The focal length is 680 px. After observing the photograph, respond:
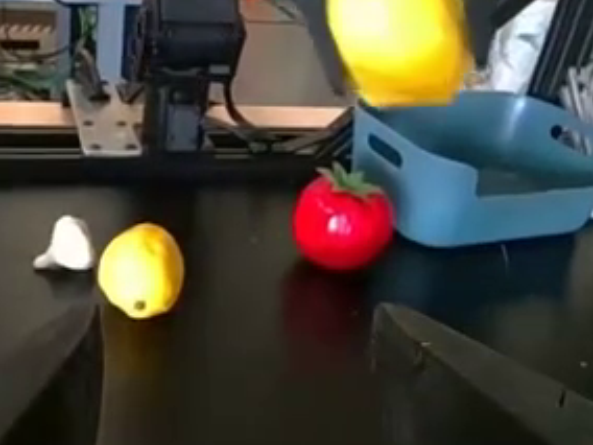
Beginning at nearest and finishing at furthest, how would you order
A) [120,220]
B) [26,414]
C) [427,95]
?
[26,414] → [427,95] → [120,220]

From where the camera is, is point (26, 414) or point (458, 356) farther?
point (458, 356)

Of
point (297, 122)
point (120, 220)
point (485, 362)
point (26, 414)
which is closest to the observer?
point (26, 414)

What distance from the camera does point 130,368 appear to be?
0.365 metres

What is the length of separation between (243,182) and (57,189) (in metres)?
0.159

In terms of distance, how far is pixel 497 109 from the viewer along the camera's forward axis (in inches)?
25.96

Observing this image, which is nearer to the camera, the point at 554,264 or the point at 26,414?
the point at 26,414

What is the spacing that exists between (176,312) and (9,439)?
1.177 ft

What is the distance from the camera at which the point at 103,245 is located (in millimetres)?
465

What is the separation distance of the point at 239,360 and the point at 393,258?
0.578ft

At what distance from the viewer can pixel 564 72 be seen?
67.5 centimetres

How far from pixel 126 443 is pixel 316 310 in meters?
0.166

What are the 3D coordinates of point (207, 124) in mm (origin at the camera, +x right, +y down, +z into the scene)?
(-86, -93, 639)

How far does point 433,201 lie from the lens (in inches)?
20.18

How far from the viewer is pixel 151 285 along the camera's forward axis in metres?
0.387

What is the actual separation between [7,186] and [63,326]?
46.7 centimetres

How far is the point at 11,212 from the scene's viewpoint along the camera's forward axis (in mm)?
482

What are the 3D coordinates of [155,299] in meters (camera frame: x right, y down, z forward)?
(-0.083, 0.045, 0.390)

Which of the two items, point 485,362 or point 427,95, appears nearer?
point 485,362

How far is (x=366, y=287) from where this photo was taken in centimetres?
48.0

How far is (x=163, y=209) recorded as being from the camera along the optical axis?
52.5cm

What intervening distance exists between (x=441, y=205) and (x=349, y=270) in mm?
83

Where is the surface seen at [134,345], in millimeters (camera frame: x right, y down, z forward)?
(-94, 71, 381)
